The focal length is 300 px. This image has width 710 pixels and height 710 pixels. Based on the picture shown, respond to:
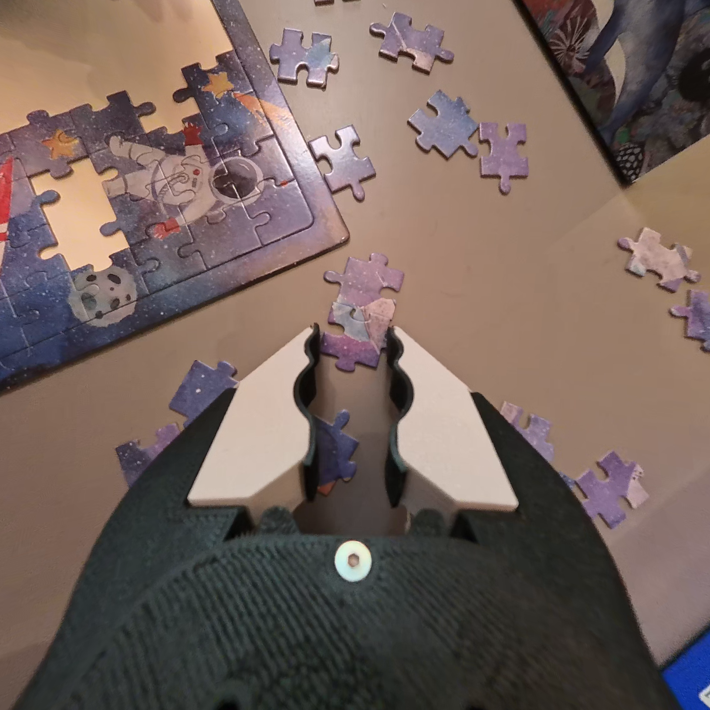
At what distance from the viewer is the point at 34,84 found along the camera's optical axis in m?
0.16

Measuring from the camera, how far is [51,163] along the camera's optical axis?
0.510 feet

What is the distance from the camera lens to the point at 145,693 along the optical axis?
37 mm

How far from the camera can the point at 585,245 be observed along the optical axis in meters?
0.17

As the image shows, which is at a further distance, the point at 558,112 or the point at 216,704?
the point at 558,112

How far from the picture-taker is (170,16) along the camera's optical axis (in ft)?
0.54

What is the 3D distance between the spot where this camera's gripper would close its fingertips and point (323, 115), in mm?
122

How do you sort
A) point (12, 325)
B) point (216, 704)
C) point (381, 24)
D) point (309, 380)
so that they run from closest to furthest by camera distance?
point (216, 704) < point (309, 380) < point (12, 325) < point (381, 24)

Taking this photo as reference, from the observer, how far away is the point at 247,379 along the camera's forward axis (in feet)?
0.32

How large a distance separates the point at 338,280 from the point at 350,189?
0.05 metres

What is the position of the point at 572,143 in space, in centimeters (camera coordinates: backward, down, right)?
(-17.3, -12.3, 12.6)

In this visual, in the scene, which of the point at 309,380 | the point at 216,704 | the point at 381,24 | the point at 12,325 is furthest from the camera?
the point at 381,24

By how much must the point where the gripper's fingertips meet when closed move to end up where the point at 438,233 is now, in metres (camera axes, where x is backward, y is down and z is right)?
(-0.012, -0.052, 0.046)

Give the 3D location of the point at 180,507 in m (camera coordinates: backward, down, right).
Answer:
(-0.061, 0.032, -0.036)

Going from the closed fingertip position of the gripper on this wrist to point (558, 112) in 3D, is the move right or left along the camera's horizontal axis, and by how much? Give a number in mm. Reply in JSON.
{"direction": "right", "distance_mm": 119}

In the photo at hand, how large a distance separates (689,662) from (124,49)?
432 mm

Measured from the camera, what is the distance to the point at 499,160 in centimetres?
16.9

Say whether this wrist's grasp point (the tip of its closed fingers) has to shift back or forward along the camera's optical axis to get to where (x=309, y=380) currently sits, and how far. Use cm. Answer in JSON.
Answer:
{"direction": "back", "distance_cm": 4.8}

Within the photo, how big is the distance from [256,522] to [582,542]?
0.213 feet

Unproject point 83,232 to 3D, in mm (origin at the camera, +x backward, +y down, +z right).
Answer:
(-155, -64, -141)

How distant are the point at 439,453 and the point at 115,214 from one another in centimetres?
19.4

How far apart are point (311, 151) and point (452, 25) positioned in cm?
11.5

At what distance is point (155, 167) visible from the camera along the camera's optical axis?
0.521 feet

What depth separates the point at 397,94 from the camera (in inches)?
6.70

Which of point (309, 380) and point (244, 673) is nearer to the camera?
point (244, 673)

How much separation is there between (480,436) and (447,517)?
2.3 cm
